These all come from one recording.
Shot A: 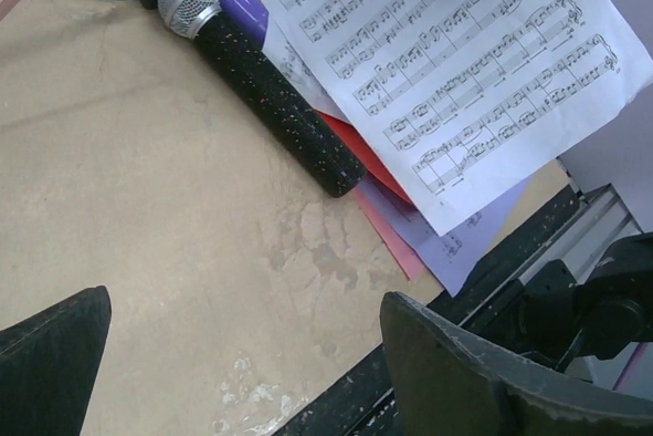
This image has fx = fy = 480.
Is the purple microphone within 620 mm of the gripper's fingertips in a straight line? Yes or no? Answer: yes
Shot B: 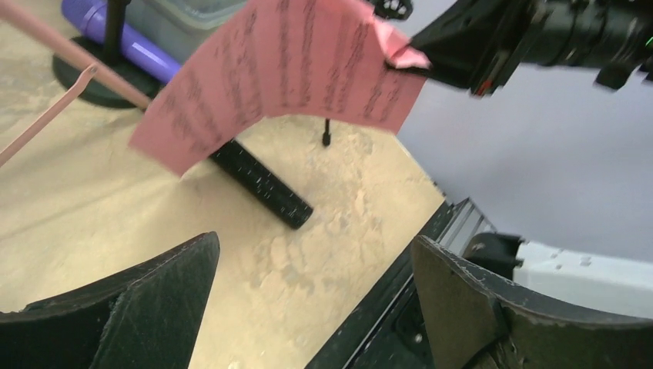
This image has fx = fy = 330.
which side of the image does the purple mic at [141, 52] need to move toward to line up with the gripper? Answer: right
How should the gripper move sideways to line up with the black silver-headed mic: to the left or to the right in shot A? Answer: left
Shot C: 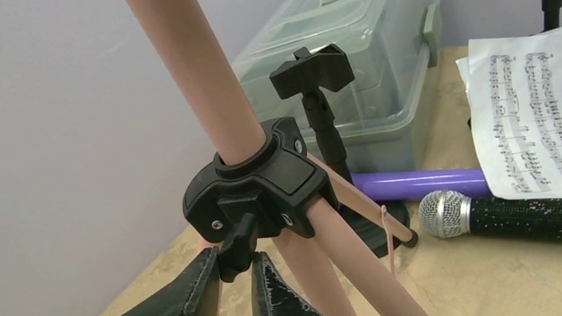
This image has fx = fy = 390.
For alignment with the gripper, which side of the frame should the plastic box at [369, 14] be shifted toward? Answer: left
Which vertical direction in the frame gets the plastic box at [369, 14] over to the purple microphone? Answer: down
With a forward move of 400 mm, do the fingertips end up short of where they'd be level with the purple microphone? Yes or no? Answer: no
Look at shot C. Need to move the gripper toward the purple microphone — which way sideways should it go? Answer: right
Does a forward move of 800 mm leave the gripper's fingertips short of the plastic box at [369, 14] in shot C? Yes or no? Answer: no
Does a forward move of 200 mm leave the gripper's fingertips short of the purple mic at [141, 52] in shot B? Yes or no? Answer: yes
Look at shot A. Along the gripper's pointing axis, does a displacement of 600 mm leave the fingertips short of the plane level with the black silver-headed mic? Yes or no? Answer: no
